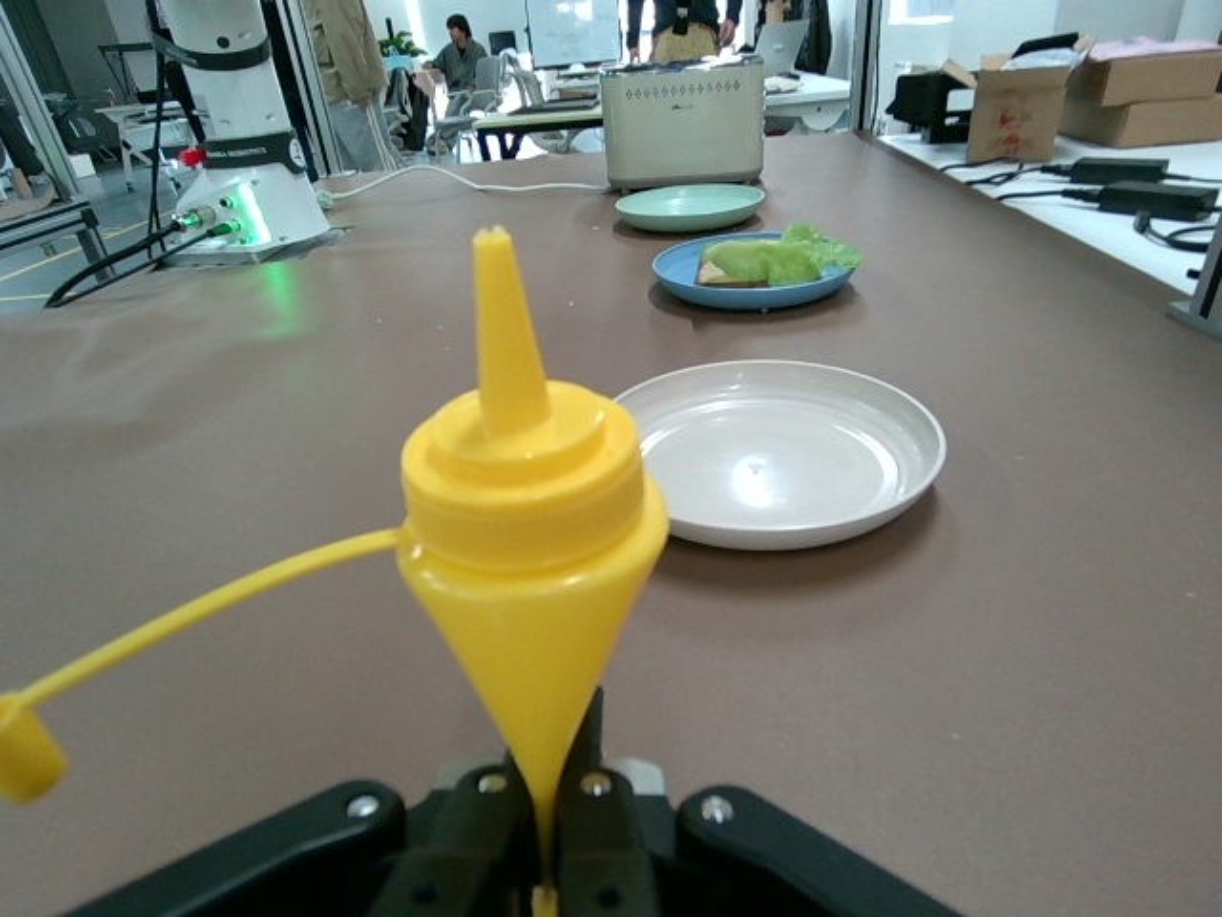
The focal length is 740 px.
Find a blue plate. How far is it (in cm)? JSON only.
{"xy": [676, 266], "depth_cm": 75.8}
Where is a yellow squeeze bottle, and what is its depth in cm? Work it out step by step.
Position in the image: (537, 514)
Opposite edges: (409, 511), (638, 589)
Size in the image = sqrt((638 - 409)**2 + (589 - 511)**2) = 242 px
True size ~ 3.6 cm
Distance from the camera = focal length * true size / size in the image = 740 * 3.6 / 242 = 11.0 cm
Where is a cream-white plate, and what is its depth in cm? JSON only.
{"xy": [770, 453], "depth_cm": 44.0}
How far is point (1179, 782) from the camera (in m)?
0.246
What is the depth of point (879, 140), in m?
1.459
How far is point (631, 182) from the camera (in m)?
1.168
